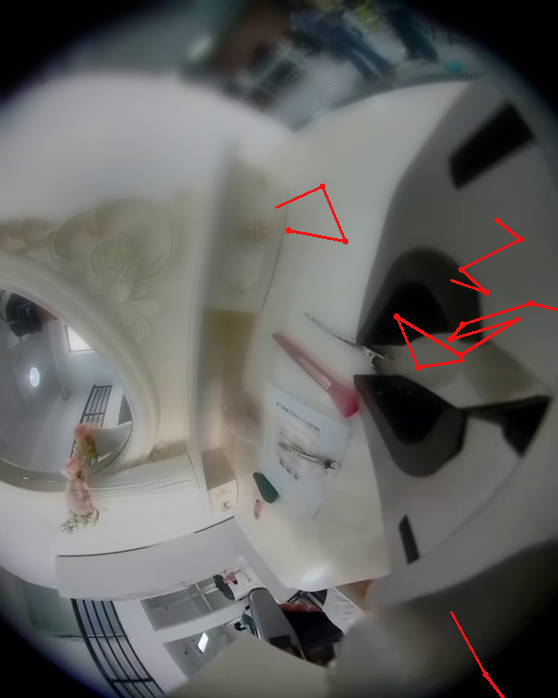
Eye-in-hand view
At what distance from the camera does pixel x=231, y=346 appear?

It's about 11.2 inches away.

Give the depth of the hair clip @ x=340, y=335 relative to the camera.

The depth is 5.0 inches.

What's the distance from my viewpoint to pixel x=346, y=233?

Close to 4.4 inches.

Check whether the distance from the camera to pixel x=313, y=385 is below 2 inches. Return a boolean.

false

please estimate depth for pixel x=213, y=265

It's roughly 5.5 inches from the lens.

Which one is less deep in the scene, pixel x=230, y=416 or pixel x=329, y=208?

pixel x=329, y=208

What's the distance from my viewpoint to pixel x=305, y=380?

Estimated at 6.1 inches.

